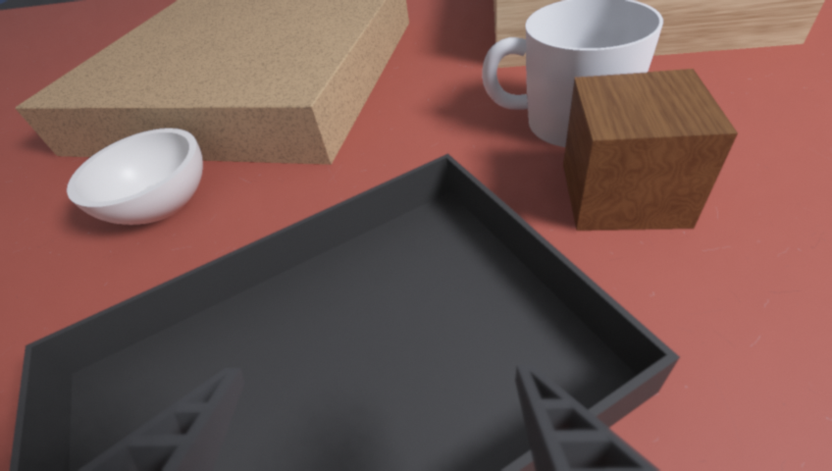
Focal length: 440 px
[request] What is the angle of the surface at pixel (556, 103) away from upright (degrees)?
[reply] Around 5 degrees.
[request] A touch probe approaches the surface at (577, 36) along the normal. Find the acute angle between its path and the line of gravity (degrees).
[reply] Around 86 degrees.
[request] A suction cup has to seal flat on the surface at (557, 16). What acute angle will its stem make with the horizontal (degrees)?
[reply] Around 2 degrees.
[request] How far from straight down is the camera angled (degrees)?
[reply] Around 44 degrees.
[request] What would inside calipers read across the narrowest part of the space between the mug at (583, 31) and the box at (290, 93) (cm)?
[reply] Around 10.4 centimetres.
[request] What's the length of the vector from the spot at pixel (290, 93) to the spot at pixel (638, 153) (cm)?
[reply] Around 22.0 centimetres.
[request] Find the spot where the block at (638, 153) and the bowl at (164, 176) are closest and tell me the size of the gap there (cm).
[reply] Around 23.6 centimetres.
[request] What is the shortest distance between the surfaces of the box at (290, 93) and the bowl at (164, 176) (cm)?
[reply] Around 0.9 centimetres.
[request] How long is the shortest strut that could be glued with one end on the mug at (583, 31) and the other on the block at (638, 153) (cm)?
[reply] Around 1.1 centimetres.
